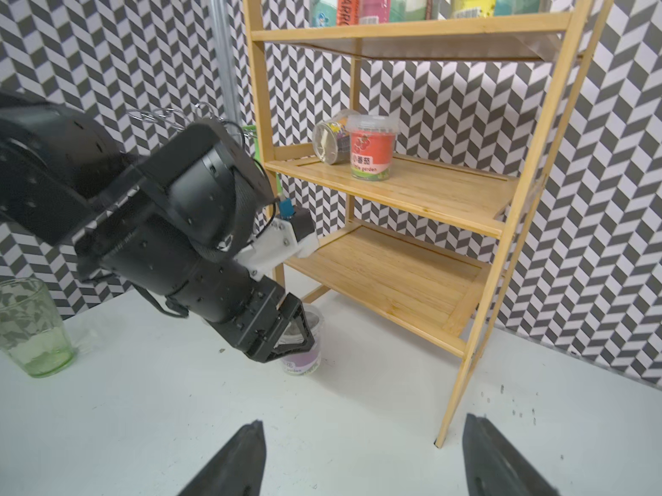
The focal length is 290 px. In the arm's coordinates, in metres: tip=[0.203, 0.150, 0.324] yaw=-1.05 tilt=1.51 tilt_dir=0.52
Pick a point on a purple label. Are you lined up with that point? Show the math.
Purple label: at (305, 361)
Where the gripper would land if lowered vertically: below the picture
Offset right in the picture: about -0.040 m
Offset up in the picture: about 0.274 m
Picture right, in the arm's axes = (cos(yaw), sin(yaw)) = (cos(-1.05), sin(-1.05)) = (0.498, -0.867)
Picture up, in the arm's axes = (-sin(yaw), cos(yaw)) = (0.867, 0.498)
Move = offset right * picture right + offset up * picture up = -0.040 * (0.498, -0.867) + 0.274 * (0.867, 0.498) = (0.218, 0.171) m
Target = tip + move = (0.203, 0.150) + (0.218, 0.171) = (0.421, 0.321) m
Distance to move = sqrt(0.218^2 + 0.171^2) = 0.277 m
Lined up (within 0.02 m)? 0.277 >= 0.02, so no
